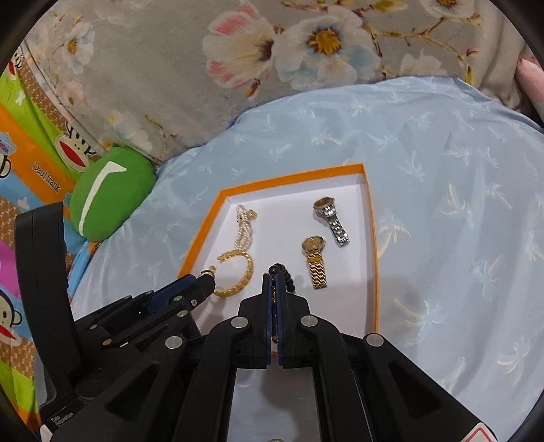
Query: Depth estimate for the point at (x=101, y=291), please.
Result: 34.2 cm
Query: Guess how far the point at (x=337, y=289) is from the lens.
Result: 17.6 cm
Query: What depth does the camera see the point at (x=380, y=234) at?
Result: 19.2 cm
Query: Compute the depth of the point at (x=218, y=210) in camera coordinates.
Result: 30.0 cm
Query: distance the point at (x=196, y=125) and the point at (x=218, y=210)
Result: 33.7 cm
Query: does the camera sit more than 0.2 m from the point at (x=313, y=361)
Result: no
